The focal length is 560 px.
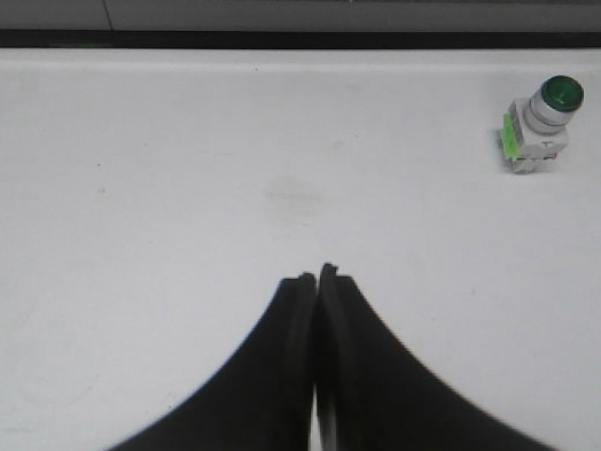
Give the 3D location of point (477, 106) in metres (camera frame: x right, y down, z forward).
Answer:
(0.136, -0.092, 0.425)

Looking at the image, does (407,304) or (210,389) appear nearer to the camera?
(210,389)

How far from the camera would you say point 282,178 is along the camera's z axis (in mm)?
388

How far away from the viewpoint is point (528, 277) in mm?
375

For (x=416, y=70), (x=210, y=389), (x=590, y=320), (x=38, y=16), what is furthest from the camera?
(x=416, y=70)

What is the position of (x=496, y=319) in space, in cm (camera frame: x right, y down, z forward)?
(12.5, 6.0, 36.2)

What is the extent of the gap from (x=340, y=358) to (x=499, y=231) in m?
0.33

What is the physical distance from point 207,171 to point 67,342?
0.442 ft

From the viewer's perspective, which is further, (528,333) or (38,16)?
(38,16)

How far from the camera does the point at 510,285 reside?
14.64 inches

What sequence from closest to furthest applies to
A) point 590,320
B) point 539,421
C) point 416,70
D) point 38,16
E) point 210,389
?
point 210,389
point 539,421
point 590,320
point 38,16
point 416,70

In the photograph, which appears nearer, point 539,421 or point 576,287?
point 539,421

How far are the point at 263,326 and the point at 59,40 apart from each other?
0.39 m

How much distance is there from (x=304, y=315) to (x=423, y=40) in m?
0.39

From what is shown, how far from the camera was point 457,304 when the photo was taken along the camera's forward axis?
0.36 meters

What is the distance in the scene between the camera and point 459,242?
1.249 ft

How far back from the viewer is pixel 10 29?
15.93 inches

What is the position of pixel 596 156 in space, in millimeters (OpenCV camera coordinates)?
(221, -51, 415)

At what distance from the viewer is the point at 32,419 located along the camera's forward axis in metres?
0.32

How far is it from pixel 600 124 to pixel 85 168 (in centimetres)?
37.9

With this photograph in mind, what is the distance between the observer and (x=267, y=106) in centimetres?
41.0

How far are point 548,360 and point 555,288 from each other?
48mm

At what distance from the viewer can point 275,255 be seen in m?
0.37
